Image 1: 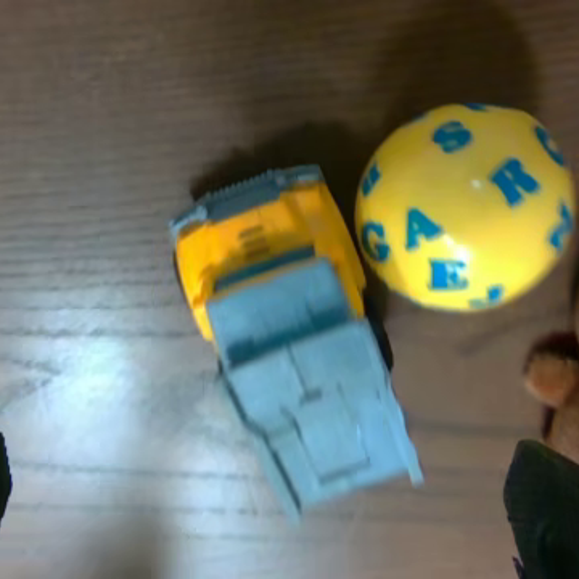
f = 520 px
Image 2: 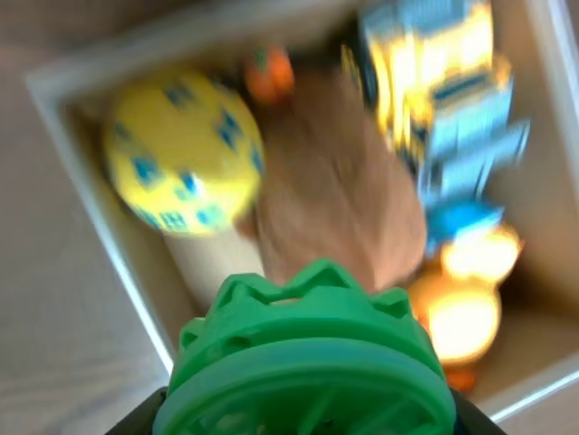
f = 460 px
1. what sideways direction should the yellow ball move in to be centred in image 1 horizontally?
left
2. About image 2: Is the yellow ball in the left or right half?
left
